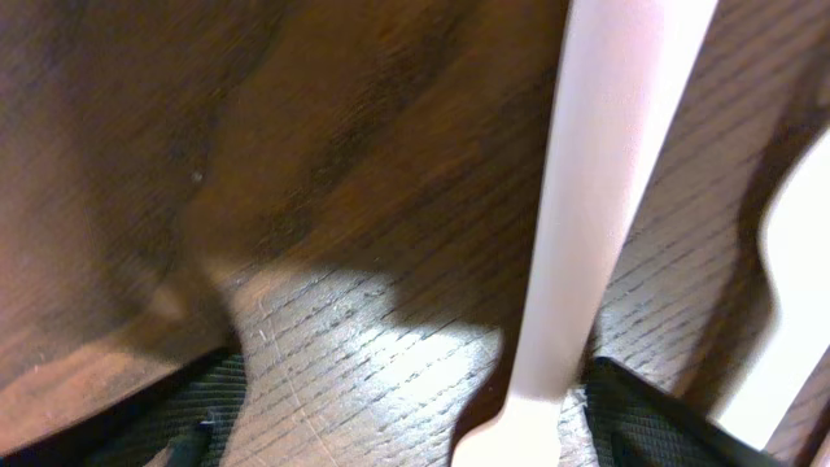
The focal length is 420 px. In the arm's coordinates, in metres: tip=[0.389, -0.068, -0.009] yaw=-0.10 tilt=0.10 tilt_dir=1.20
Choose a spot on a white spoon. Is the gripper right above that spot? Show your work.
White spoon: at (632, 38)
Going straight down, the gripper lands at: (410, 374)
Gap right in the picture ~ 0.037 m
Gap up in the picture ~ 0.072 m
Picture right, in the arm's axes = (cos(yaw), sin(yaw)) = (cos(-0.10), sin(-0.10)) = (0.995, -0.100)
Picture up, in the arm's axes = (-sin(yaw), cos(yaw)) = (0.100, 0.995)
Move = gap right * picture right + gap up * picture up = 0.037 * (0.995, -0.100) + 0.072 * (0.100, 0.995) = (0.044, 0.068) m
Target = tip + move = (0.389, -0.068) + (0.044, 0.068) = (0.433, 0.000) m
Distance to move = sqrt(0.044**2 + 0.068**2) = 0.081 m
Lined up (within 0.02 m)? 0.081 >= 0.02, so no
